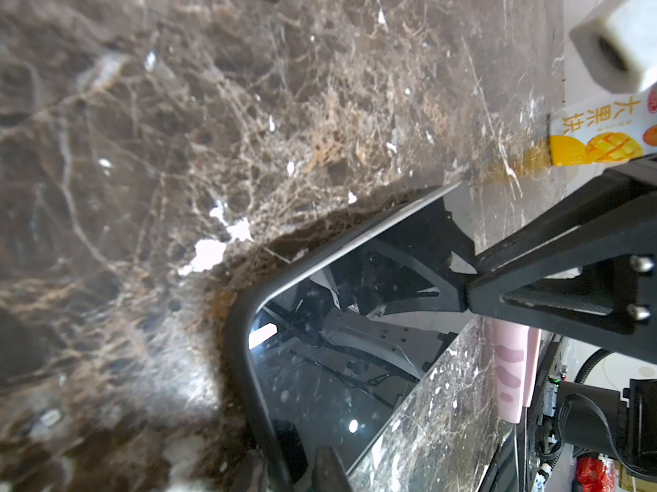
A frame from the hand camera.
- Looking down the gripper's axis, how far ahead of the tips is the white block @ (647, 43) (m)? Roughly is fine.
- 0.07 m.
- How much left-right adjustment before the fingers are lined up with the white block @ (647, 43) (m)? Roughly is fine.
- 0.12 m right to line up with the white block @ (647, 43).
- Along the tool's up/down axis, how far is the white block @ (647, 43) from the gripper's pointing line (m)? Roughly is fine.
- Target offset 0.11 m up.
